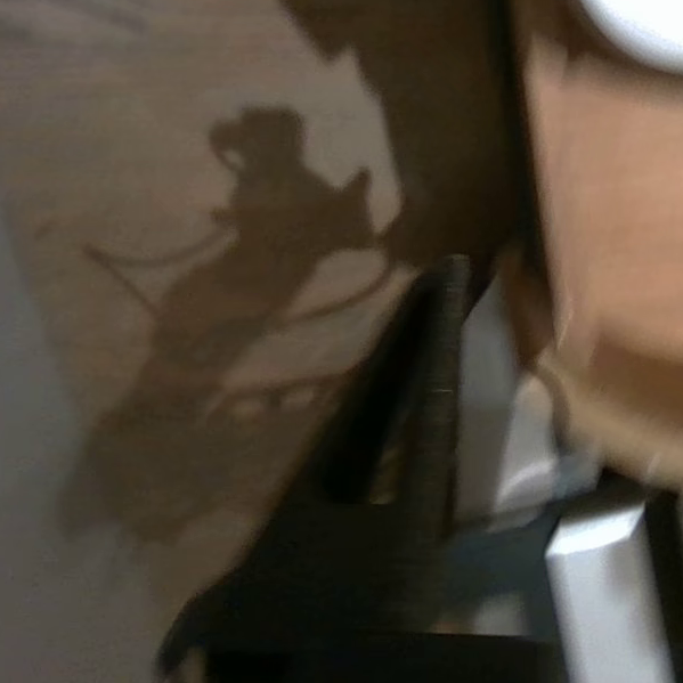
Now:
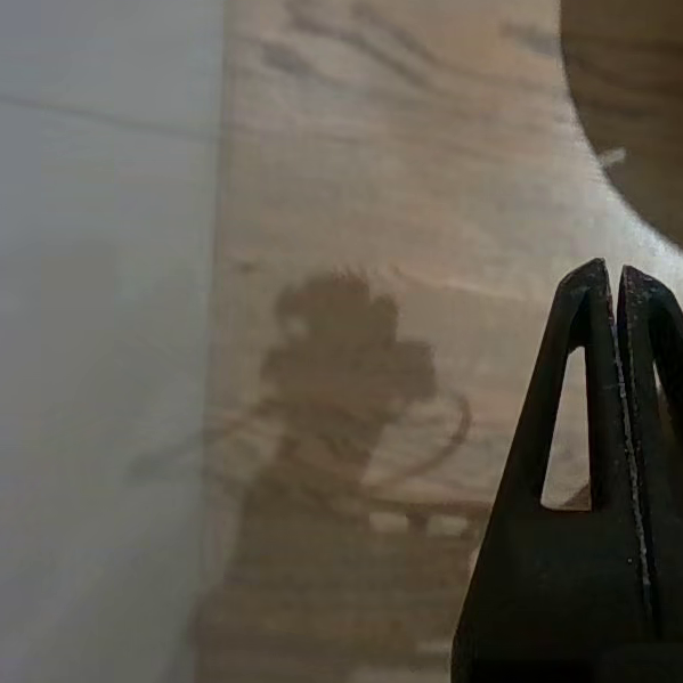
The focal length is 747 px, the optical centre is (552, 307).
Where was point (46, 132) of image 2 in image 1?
out of view
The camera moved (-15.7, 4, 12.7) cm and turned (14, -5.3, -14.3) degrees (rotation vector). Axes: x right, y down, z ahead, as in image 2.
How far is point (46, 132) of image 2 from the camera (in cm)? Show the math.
Same point in image 1: out of view, so can't triangulate
Estimated depth ~ 50.5 cm
